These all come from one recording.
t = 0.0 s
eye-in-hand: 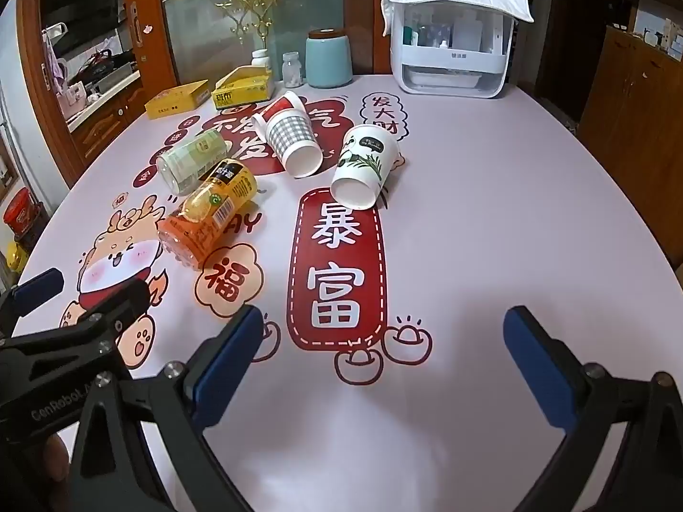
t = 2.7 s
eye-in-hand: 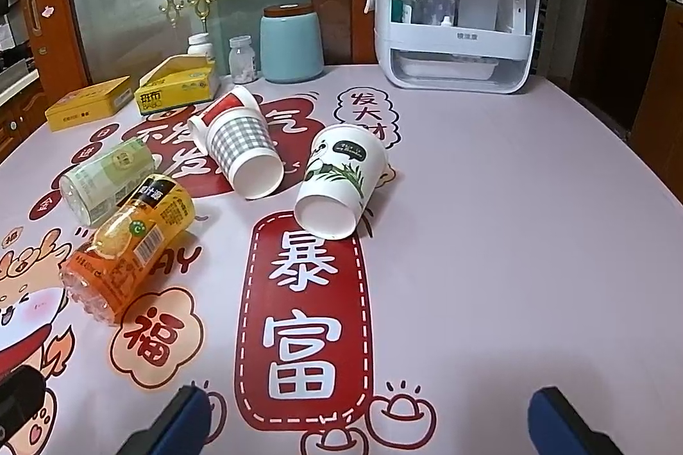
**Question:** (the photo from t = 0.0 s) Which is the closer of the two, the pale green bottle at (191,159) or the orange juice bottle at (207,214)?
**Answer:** the orange juice bottle

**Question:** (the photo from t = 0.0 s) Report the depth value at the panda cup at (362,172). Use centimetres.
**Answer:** 30.8cm

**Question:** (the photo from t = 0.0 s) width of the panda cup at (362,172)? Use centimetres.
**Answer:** 6.1cm

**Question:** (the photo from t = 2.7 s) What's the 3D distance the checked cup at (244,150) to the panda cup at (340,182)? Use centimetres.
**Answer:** 11.1cm

